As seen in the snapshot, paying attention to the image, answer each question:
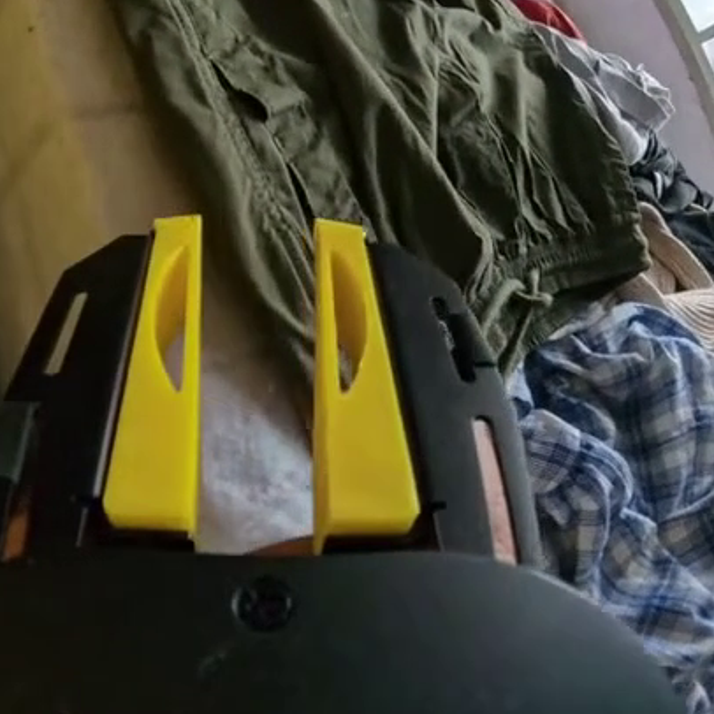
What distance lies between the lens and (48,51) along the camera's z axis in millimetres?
143

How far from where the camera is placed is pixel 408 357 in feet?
0.285

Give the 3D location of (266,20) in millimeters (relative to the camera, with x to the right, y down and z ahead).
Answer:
(-42, -174, 214)

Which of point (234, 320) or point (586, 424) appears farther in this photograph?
point (586, 424)

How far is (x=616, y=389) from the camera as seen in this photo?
0.416 m

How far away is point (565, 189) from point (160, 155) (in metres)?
0.395

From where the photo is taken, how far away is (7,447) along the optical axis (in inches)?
2.47

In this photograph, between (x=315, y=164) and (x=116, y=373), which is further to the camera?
(x=315, y=164)

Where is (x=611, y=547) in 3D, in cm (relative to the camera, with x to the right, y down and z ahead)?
(19.7, 15.4, 36.1)

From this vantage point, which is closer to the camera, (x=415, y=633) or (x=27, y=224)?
(x=415, y=633)

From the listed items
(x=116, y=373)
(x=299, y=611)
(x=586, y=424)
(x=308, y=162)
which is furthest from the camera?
(x=586, y=424)

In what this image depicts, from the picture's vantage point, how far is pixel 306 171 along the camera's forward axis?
8.90 inches

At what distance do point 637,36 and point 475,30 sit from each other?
1.962 m

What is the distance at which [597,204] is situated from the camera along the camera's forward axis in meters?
0.448

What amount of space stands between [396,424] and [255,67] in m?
0.201

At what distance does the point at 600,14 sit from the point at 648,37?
0.760 feet

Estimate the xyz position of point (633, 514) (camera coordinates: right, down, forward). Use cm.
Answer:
(21.4, 13.0, 36.1)

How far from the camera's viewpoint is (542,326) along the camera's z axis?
39.3 centimetres

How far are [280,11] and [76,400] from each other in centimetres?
24.3

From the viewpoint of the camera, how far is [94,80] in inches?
6.18

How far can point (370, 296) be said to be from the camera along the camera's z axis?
0.094 m

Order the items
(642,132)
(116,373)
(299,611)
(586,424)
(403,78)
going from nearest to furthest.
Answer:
(299,611) < (116,373) < (403,78) < (586,424) < (642,132)

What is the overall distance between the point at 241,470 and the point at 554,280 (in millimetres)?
316
